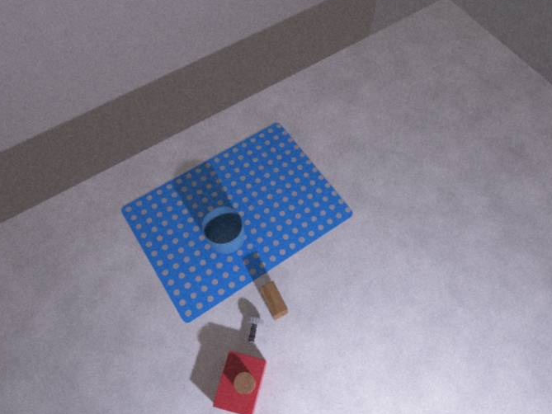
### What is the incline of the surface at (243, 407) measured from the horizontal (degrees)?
0 deg

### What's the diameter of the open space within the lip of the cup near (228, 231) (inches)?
2.7 in

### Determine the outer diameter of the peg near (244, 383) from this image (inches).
1.2 in

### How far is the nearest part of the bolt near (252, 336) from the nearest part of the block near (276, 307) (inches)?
0.6 in

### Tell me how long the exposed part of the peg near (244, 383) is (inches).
0.9 in

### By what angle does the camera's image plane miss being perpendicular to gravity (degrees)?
25 deg

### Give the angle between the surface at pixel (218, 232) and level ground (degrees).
0 deg

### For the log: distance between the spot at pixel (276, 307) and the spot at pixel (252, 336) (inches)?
2.5 in

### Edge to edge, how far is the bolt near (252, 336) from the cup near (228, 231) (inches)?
4.9 in

